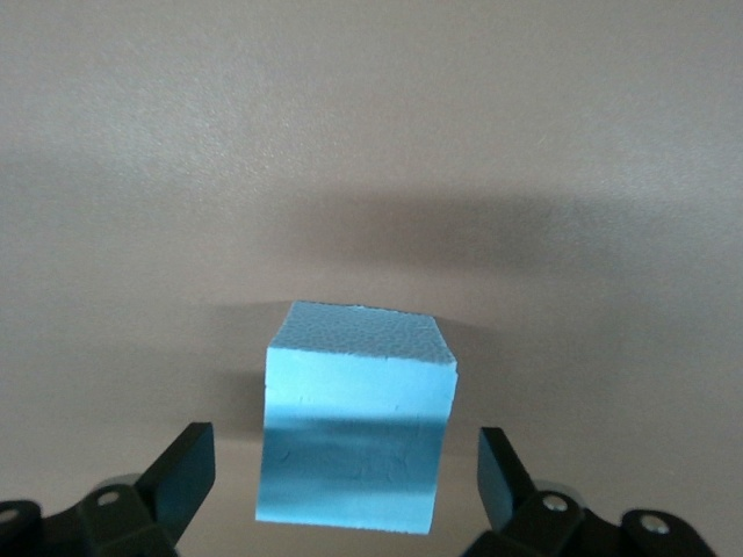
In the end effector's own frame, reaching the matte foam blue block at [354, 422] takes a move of zero inches to the right, one inch up and one inch back.
